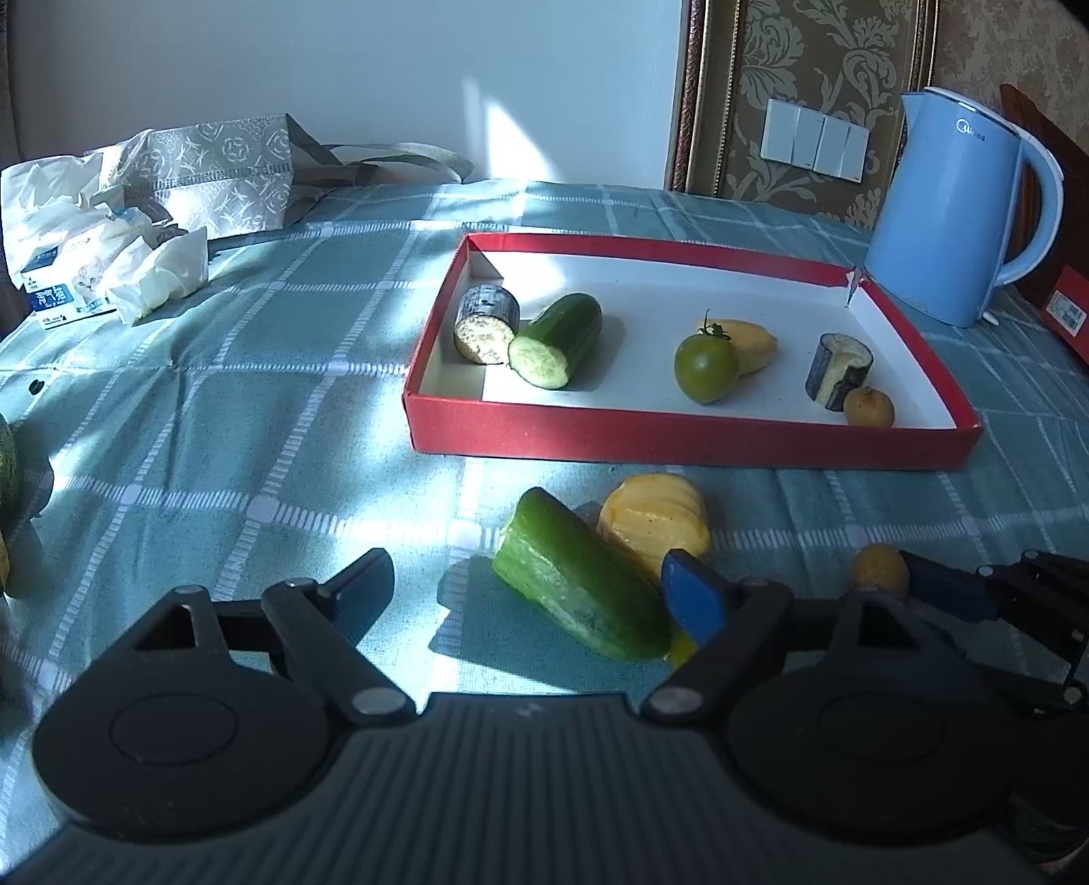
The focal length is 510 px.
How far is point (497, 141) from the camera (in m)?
0.657
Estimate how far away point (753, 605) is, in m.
0.088
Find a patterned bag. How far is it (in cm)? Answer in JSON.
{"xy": [239, 176], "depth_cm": 40.1}
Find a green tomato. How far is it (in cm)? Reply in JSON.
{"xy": [705, 361], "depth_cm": 23.7}
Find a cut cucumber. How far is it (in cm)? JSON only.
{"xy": [550, 554], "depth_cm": 15.9}
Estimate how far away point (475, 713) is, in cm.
5.6
